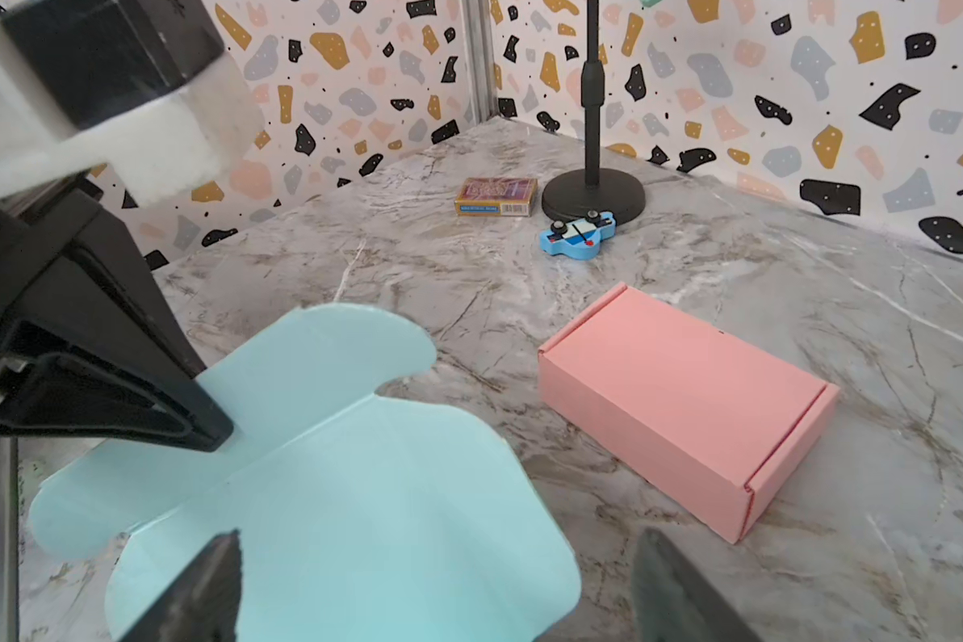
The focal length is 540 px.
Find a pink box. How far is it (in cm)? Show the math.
Pixel: (694, 407)
Edges: (626, 463), (724, 333)
Size in the image = sqrt((724 - 626)^2 + (463 - 333)^2) = 163 px
True size ≈ 10.9 cm
Distance from the camera = focal length * true size / size in the image = 540 * 10.9 / 163 = 36.1 cm
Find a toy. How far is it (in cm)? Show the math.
Pixel: (575, 239)
Edges: (541, 248), (615, 228)
Size in the image = sqrt((615 - 541)^2 + (248 - 228)^2) = 77 px
True size ≈ 7.9 cm
Distance from the camera = focal length * true size / size in the image = 540 * 7.9 / 77 = 55.4 cm
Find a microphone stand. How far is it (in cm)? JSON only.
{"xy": [587, 191], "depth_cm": 61.1}
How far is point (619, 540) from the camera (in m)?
0.315
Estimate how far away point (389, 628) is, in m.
0.197
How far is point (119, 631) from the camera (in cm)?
22.3
